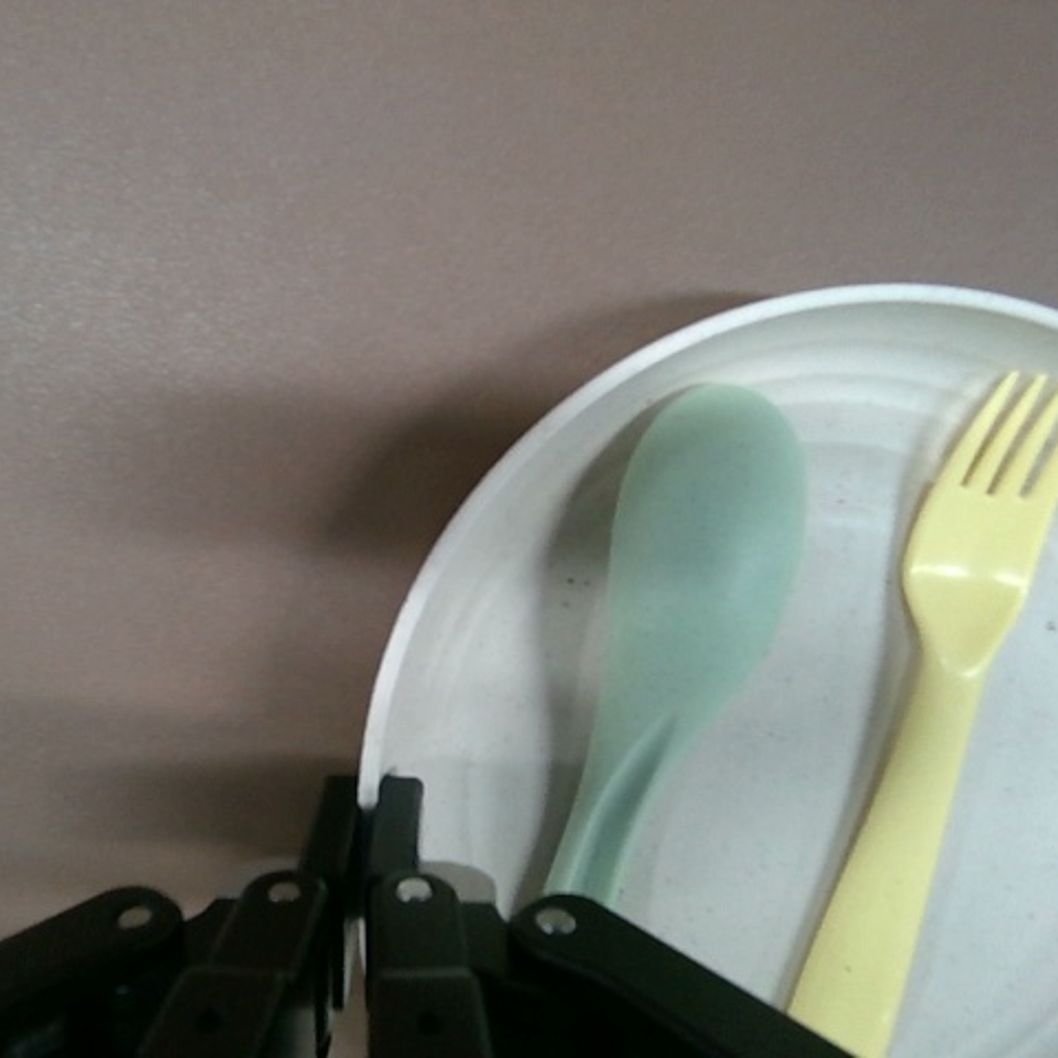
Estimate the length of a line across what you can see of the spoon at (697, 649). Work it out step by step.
Physical span ≈ 3.1 cm
Edges: (607, 633), (757, 661)
Span in pixels = √((757 - 607)² + (661 - 633)²) = 153 px
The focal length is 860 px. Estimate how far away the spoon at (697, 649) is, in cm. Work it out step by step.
Distance = focal length · physical span / span in pixels = 860 · 3.1 / 153 = 17.4 cm
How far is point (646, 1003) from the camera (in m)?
0.09
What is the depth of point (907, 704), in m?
0.19
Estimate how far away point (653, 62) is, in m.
0.16
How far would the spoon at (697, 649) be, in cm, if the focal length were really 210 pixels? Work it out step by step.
Distance = focal length · physical span / span in pixels = 210 · 3.1 / 153 = 4.3 cm
